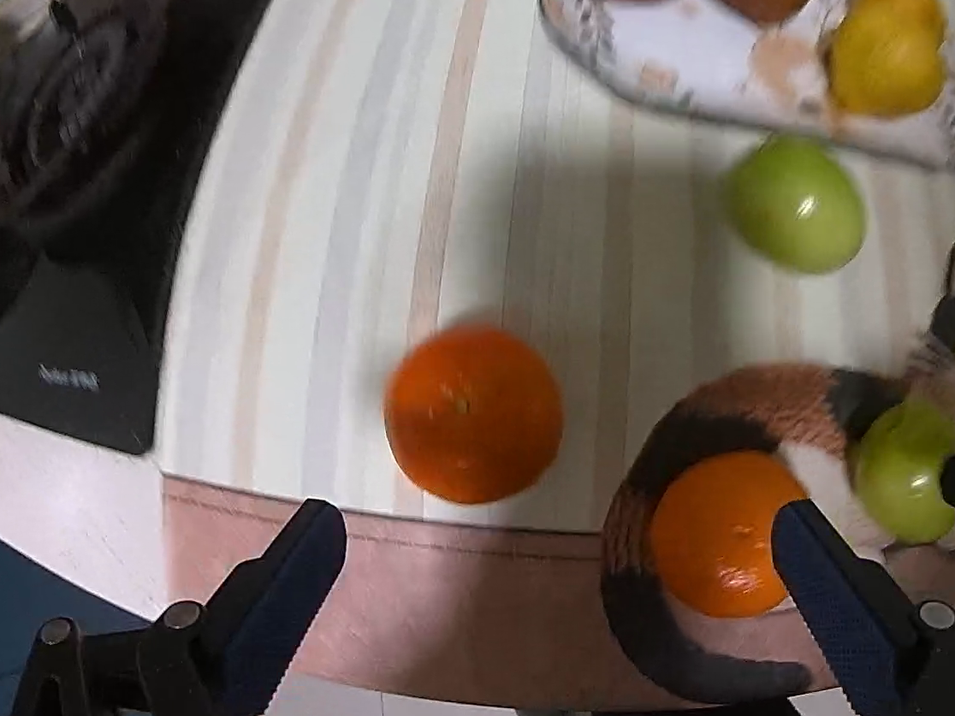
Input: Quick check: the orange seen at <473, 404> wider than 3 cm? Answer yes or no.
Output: yes
